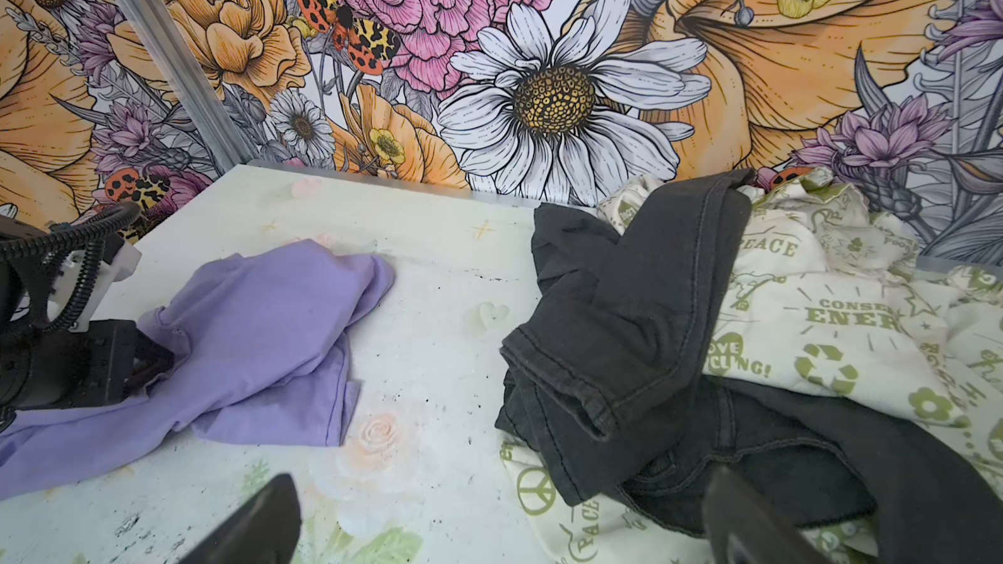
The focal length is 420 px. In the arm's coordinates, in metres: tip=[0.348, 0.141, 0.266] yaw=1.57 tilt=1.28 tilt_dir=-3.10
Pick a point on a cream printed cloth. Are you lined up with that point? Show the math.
Cream printed cloth: pixel (834, 322)
Where the gripper would land if lowered straight down: below the picture
Offset right in the picture: about 0.200 m
Offset up in the picture: about 0.133 m
Picture right, in the arm's axes = (cos(yaw), sin(yaw)) = (cos(1.57), sin(1.57)) = (0.001, 1.000)
Picture up, in the arm's axes = (-sin(yaw), cos(yaw)) = (-1.000, 0.001)
Move = offset right * picture right + offset up * picture up = 0.200 * (0.001, 1.000) + 0.133 * (-1.000, 0.001) = (-0.133, 0.200) m
Goal = tip + move = (0.348, 0.141) + (-0.133, 0.200) = (0.215, 0.341) m
Length of the move = sqrt((-0.133)^2 + 0.200^2) = 0.240 m
Lined up (within 0.02 m)? 0.240 >= 0.02, so no
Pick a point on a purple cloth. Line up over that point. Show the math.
Purple cloth: pixel (254, 324)
Where the gripper would land if lowered straight down: below the picture
Offset right in the picture: about -0.281 m
Offset up in the picture: about 0.241 m
Picture right, in the arm's axes = (cos(yaw), sin(yaw)) = (cos(1.57), sin(1.57)) = (0.001, 1.000)
Picture up, in the arm's axes = (-sin(yaw), cos(yaw)) = (-1.000, 0.001)
Move = offset right * picture right + offset up * picture up = -0.281 * (0.001, 1.000) + 0.241 * (-1.000, 0.001) = (-0.241, -0.281) m
Goal = tip + move = (0.348, 0.141) + (-0.241, -0.281) = (0.107, -0.140) m
Length of the move = sqrt((-0.241)^2 + (-0.281)^2) = 0.370 m
Lined up before the move (within 0.02 m)? 0.370 >= 0.02, so no
